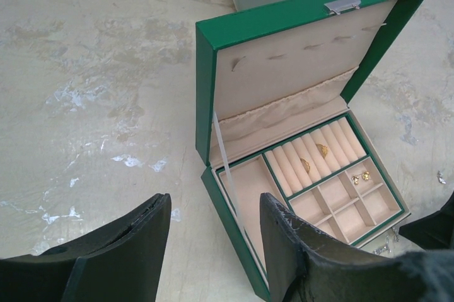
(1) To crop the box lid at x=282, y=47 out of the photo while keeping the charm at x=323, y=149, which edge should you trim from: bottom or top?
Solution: top
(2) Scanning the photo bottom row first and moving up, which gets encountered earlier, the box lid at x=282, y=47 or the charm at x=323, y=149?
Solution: the charm
